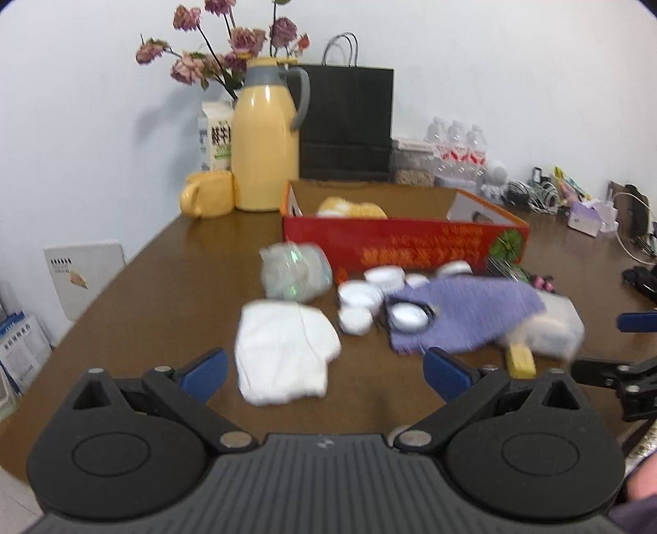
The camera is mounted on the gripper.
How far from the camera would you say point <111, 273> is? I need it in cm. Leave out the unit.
88.2
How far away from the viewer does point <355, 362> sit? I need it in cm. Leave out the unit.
22.9
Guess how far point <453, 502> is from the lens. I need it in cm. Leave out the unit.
3.9
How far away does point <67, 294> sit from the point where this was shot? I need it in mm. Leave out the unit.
898
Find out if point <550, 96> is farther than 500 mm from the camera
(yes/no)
Yes.
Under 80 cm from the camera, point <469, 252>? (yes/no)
Yes.
